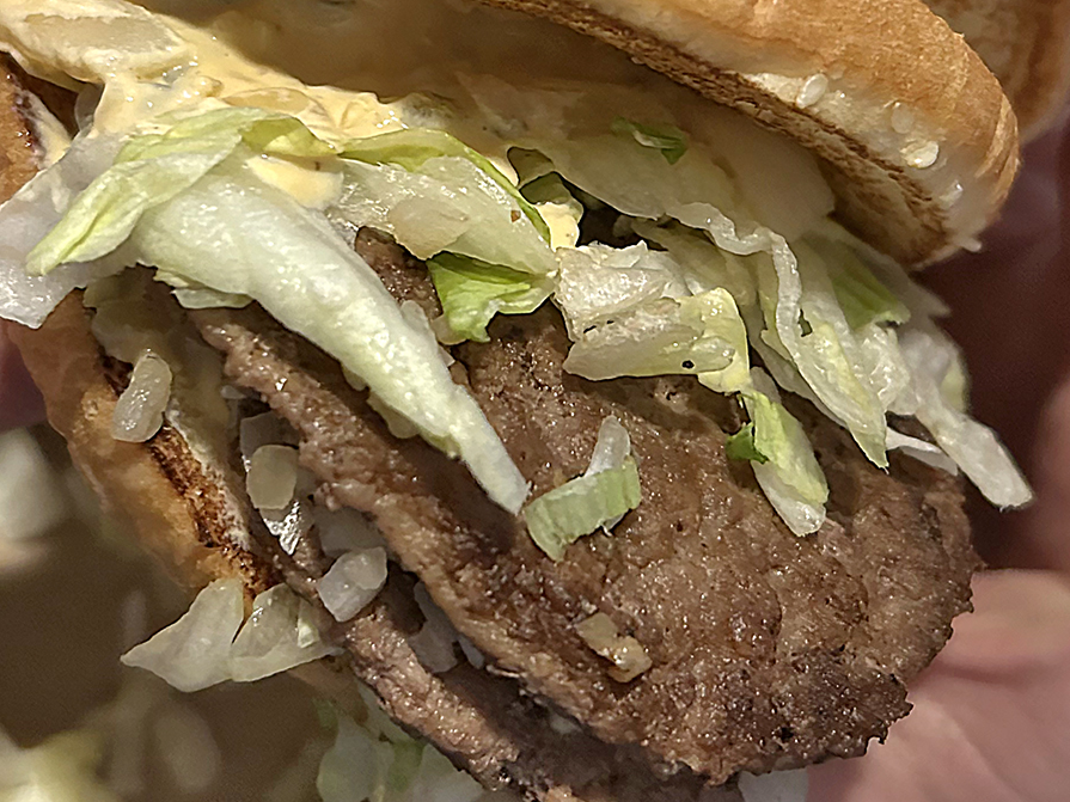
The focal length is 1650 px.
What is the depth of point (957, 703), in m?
0.21
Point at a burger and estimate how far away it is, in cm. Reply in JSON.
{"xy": [538, 157], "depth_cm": 15.3}
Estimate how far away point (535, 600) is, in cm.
14.2
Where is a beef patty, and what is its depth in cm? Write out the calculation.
Position in the image: (653, 573)
Endpoints: (191, 317), (921, 668)
Apparent size = √((921 - 191)² + (668 - 317)²) = 810 px
Real size ≈ 7.2 cm
Depth = focal length × real size / apparent size = 1650 × 7.2 / 810 = 14.7 cm
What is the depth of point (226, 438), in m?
0.16
